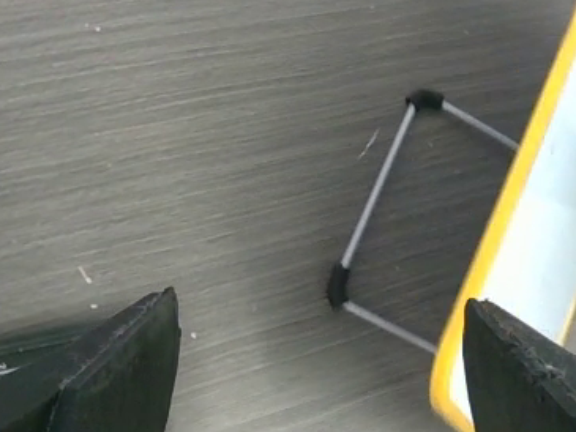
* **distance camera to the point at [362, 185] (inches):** 16.7
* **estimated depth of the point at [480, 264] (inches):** 9.0
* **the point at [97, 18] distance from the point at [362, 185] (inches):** 7.3
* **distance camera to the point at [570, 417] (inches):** 3.2
